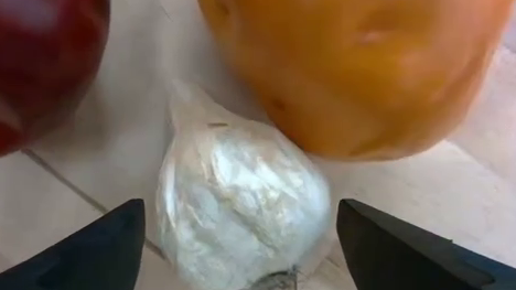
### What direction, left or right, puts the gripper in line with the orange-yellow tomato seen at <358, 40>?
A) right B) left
A) right

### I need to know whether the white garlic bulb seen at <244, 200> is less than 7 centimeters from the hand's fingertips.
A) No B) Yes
B) Yes

